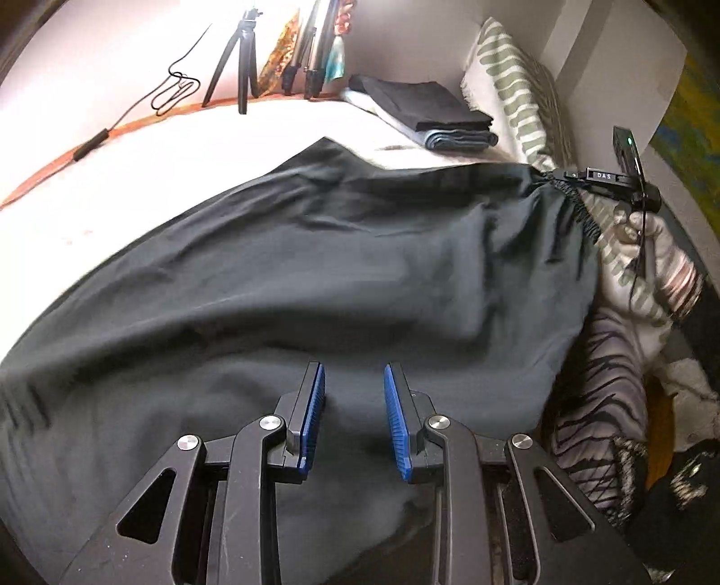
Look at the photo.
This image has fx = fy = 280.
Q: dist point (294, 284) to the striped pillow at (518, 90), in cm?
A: 85.1
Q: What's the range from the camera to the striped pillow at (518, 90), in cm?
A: 51.7
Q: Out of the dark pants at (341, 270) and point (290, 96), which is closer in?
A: dark pants at (341, 270)
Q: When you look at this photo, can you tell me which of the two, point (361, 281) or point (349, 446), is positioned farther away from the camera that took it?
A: point (361, 281)
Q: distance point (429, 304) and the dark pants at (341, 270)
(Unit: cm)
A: 6.0
